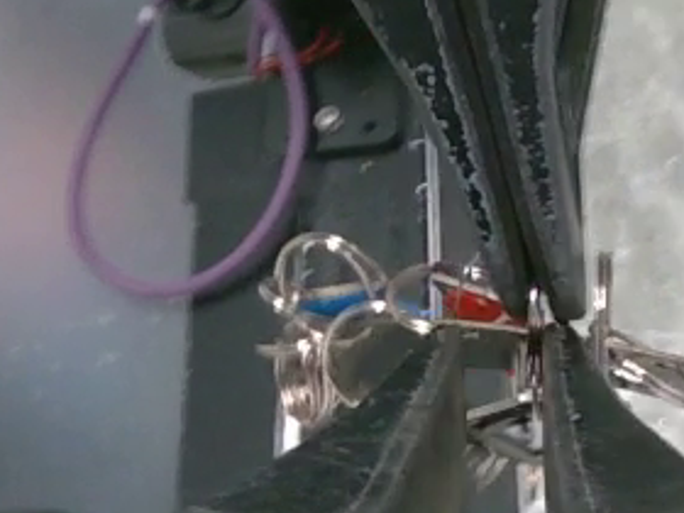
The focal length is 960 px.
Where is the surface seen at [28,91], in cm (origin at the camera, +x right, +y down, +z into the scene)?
(-17.1, -9.3, 57.6)

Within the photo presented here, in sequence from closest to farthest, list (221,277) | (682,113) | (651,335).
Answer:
(651,335), (682,113), (221,277)

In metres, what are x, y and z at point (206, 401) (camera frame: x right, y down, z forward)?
(-0.061, 0.068, 0.471)

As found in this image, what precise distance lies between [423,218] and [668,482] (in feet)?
1.282

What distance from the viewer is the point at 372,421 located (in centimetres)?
10.5

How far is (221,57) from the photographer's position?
53.5 centimetres

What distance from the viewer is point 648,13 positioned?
0.471m

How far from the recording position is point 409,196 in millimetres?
477

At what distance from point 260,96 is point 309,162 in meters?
0.049

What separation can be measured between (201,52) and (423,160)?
144 millimetres

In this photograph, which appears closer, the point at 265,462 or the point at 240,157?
the point at 265,462

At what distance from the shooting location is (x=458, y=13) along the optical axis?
122 millimetres

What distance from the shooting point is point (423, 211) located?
47.2cm

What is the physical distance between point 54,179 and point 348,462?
0.482 m

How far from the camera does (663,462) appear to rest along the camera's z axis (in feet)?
0.287

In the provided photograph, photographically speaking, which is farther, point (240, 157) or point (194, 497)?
point (240, 157)

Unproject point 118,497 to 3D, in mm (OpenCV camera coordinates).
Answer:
(-99, 110, 469)

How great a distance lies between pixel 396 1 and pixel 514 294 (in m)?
0.047

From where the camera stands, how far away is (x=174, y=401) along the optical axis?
0.477 m

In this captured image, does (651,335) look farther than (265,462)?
No

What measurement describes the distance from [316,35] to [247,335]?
0.530 ft

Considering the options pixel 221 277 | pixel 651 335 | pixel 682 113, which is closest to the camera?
pixel 651 335

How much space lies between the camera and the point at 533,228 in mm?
134
